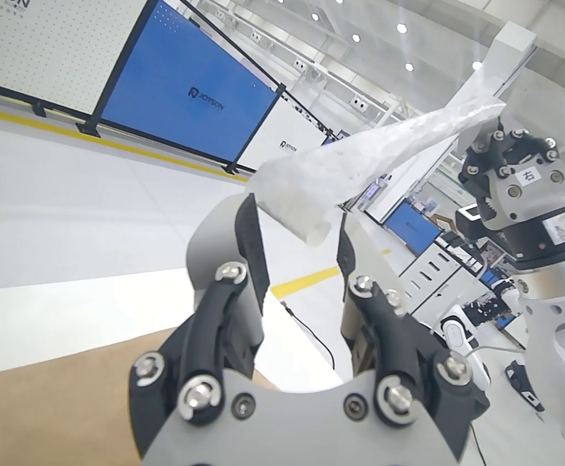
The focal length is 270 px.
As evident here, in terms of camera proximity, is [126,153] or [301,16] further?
[301,16]

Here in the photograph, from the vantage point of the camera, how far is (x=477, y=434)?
77.83 inches

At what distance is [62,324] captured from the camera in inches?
13.99

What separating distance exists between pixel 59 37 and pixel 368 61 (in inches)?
290.53

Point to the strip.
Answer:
(383, 153)

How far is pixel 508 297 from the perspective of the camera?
1635 mm

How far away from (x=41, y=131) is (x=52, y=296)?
184.3cm

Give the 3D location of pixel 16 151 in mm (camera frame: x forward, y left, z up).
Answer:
(1370, 1383, 418)

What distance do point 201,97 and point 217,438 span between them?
2.626 m

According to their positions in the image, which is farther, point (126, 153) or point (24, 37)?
point (126, 153)

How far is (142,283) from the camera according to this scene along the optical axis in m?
0.486

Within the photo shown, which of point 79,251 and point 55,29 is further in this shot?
point 55,29

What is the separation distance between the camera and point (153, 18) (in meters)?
1.666

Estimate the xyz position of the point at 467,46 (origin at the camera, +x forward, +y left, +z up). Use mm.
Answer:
(5734, -4480, 4530)

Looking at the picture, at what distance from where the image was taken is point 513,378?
3486 millimetres

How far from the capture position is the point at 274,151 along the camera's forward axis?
11.215 feet

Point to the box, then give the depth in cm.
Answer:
(19, 398), 16.2 cm

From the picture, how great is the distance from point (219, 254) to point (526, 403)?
4.953 m

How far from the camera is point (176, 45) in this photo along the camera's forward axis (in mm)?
1870
